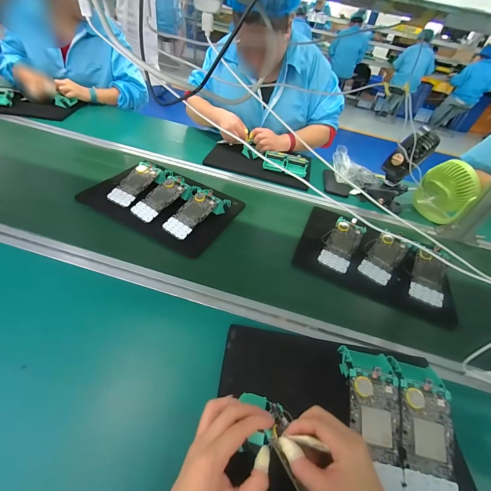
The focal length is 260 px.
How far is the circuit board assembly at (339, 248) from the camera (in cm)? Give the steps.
Edges: (354, 218), (329, 269)
Actual span ≈ 13.2 cm
Span in pixels = sqrt((354 - 329)^2 + (269 - 218)^2) = 57 px
Distance = focal length * actual span / span in pixels = 260 * 13.2 / 57 = 60.2 cm
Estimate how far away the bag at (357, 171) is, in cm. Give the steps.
Edges: (337, 146), (376, 183)
Actual span ≈ 17.6 cm
Span in pixels = sqrt((376 - 337)^2 + (183 - 146)^2) = 54 px
Distance = focal length * actual span / span in pixels = 260 * 17.6 / 54 = 84.7 cm
